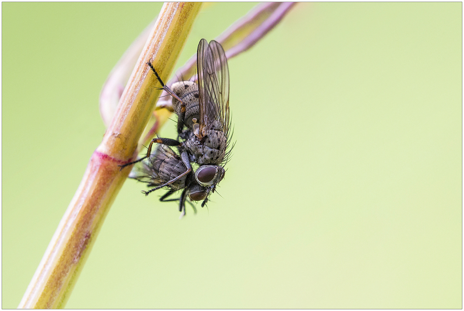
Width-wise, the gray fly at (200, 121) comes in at 0.003m.
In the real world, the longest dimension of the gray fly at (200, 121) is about 0.010m.
